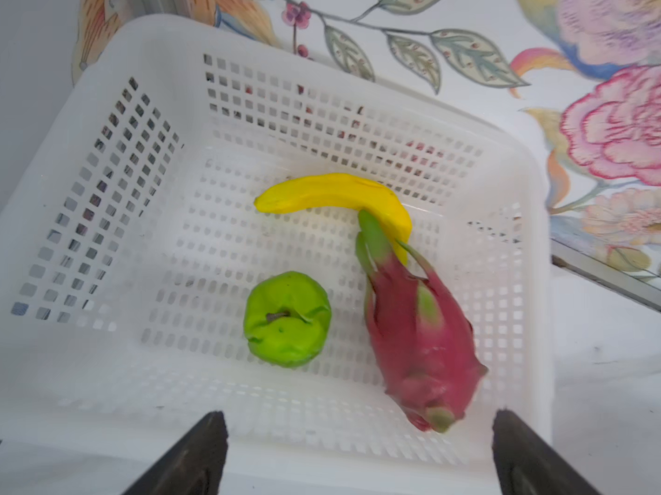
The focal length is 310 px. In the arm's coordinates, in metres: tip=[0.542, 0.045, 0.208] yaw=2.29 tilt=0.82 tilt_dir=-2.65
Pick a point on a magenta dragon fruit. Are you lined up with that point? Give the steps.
Magenta dragon fruit: at (419, 326)
Spot straight below the gripper: (309, 388)
Gap right in the image ≈ 0.070 m
Gap up in the image ≈ 0.041 m
Image right, in the arm's axes = (cos(yaw), sin(yaw)) = (cos(2.29), sin(2.29)) = (-0.659, 0.752)
Image up, in the arm's axes = (-sin(yaw), cos(yaw)) = (-0.752, -0.659)
Move = gap right × image right + gap up × image up = 0.070 × (-0.659, 0.752) + 0.041 × (-0.752, -0.659) = (-0.077, 0.026) m
Target = tip + move = (0.542, 0.045) + (-0.077, 0.026) = (0.465, 0.071) m
Distance to move = √((-0.077)² + 0.026²) = 0.081 m
Lined up (within 0.02 m)? 0.081 ≥ 0.02, so no
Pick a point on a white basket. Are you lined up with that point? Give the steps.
White basket: at (93, 346)
Spot straight below the gripper: (309, 388)
Gap right in the image ≈ -0.155 m
Gap up in the image ≈ 0.029 m
Image right, in the arm's axes = (cos(yaw), sin(yaw)) = (cos(2.29), sin(2.29)) = (-0.659, 0.752)
Image up, in the arm's axes = (-sin(yaw), cos(yaw)) = (-0.752, -0.659)
Move = gap right × image right + gap up × image up = -0.155 × (-0.659, 0.752) + 0.029 × (-0.752, -0.659) = (0.080, -0.136) m
Target = tip + move = (0.542, 0.045) + (0.080, -0.136) = (0.622, -0.091) m
Distance to move = √(0.080² + (-0.136)²) = 0.158 m
Lined up (within 0.02 m)? 0.158 ≥ 0.02, so no
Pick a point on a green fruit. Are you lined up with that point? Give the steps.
Green fruit: at (289, 307)
Spot straight below the gripper: (309, 388)
Gap right in the image ≈ -0.022 m
Gap up in the image ≈ 0.054 m
Image right, in the arm's axes = (cos(yaw), sin(yaw)) = (cos(2.29), sin(2.29)) = (-0.659, 0.752)
Image up, in the arm's axes = (-sin(yaw), cos(yaw)) = (-0.752, -0.659)
Move = gap right × image right + gap up × image up = -0.022 × (-0.659, 0.752) + 0.054 × (-0.752, -0.659) = (-0.026, -0.052) m
Target = tip + move = (0.542, 0.045) + (-0.026, -0.052) = (0.516, -0.007) m
Distance to move = √((-0.026)² + (-0.052)²) = 0.058 m
Lined up (within 0.02 m)? 0.058 ≥ 0.02, so no
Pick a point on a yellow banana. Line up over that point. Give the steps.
Yellow banana: at (335, 189)
Spot straight below the gripper: (309, 388)
Gap right in the image ≈ 0.014 m
Gap up in the image ≈ 0.166 m
Image right, in the arm's axes = (cos(yaw), sin(yaw)) = (cos(2.29), sin(2.29)) = (-0.659, 0.752)
Image up, in the arm's axes = (-sin(yaw), cos(yaw)) = (-0.752, -0.659)
Move = gap right × image right + gap up × image up = 0.014 × (-0.659, 0.752) + 0.166 × (-0.752, -0.659) = (-0.134, -0.099) m
Target = tip + move = (0.542, 0.045) + (-0.134, -0.099) = (0.408, -0.054) m
Distance to move = √((-0.134)² + (-0.099)²) = 0.167 m
Lined up to begin with (within 0.02 m)? 0.167 ≥ 0.02, so no
